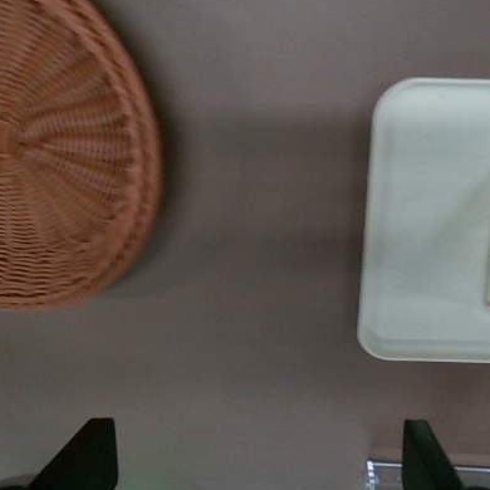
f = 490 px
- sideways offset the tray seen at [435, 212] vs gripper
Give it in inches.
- right: 5.2 inches
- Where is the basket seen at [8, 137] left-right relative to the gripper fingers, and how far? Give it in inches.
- left: 9.1 inches
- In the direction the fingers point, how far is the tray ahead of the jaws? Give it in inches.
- 11.0 inches
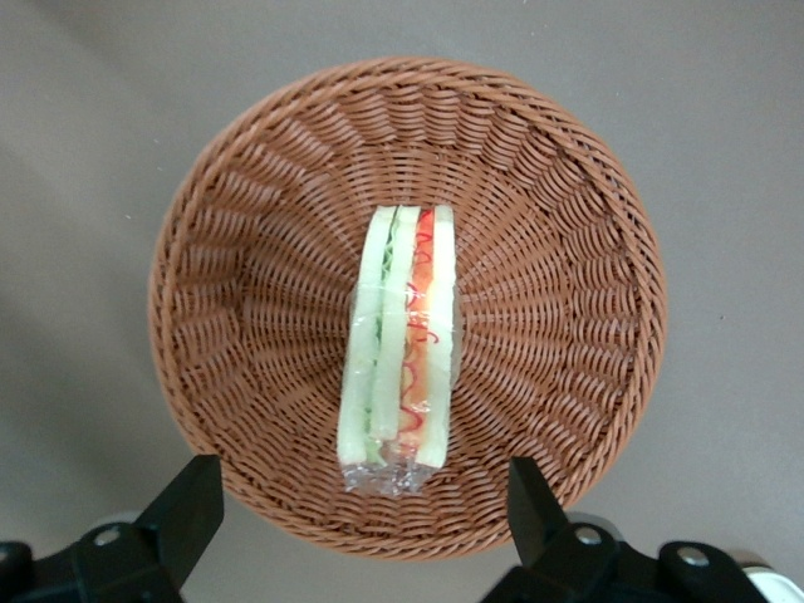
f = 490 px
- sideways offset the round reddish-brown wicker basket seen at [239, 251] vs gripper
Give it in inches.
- left: 3.6 inches
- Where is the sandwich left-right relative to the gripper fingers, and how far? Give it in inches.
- right: 0.4 inches
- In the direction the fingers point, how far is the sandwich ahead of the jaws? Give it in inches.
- 2.8 inches
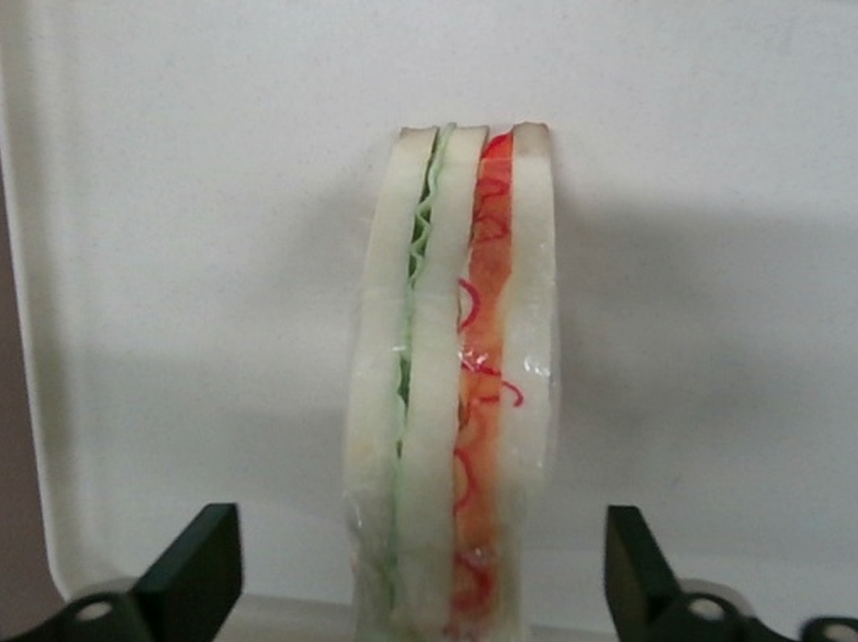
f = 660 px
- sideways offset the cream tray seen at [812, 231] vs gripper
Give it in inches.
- right: 4.7 inches
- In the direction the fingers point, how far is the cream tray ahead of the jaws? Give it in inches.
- 2.3 inches
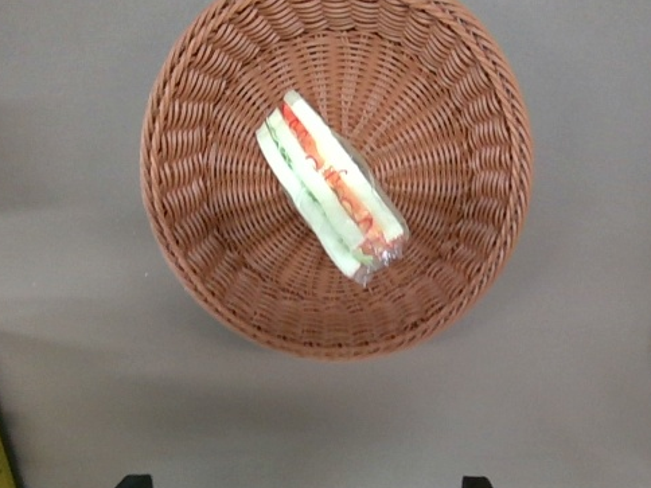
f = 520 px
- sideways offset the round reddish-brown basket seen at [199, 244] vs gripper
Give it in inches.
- left: 4.3 inches
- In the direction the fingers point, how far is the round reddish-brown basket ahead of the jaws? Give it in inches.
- 11.0 inches
